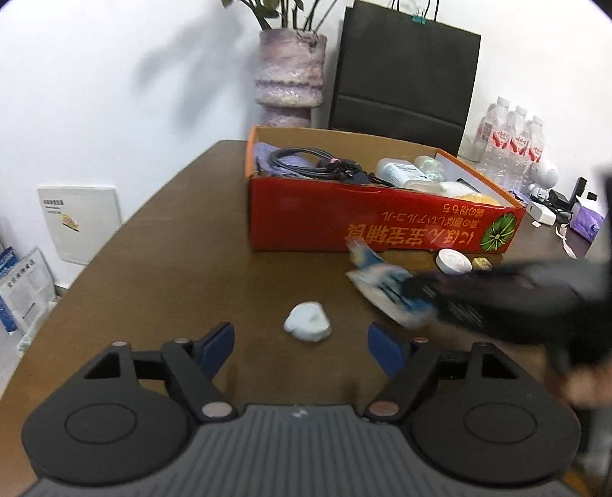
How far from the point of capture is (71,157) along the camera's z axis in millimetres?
606

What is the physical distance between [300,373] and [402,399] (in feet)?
0.35

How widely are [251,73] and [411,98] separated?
327 millimetres

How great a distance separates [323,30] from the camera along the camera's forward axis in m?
0.44

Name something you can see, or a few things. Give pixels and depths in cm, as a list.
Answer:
- blue-and-white snack packet (383,287): 19.7 cm
- black paper bag (406,73): 40.1 cm
- purple vase (291,73): 40.0 cm
- red cardboard box (383,226): 24.8 cm
- brown table (172,268): 22.2 cm
- white round lid (453,262): 25.8 cm

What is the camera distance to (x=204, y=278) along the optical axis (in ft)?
0.71

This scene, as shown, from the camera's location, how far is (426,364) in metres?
0.08

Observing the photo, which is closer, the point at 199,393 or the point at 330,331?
the point at 199,393

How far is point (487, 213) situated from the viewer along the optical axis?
0.25m

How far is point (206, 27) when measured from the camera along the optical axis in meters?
0.44

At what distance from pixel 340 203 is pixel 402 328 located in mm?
109

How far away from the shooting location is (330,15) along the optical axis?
41.6 centimetres

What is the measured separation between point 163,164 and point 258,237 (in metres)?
0.54

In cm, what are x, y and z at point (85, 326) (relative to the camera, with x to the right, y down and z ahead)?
(-15.8, 5.2, 15.8)

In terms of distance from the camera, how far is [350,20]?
1.169ft

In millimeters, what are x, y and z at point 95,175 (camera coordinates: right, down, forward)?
(-603, -231, 643)

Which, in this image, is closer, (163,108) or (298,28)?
(298,28)

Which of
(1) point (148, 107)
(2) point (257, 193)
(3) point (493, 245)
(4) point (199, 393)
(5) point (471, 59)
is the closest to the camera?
(4) point (199, 393)
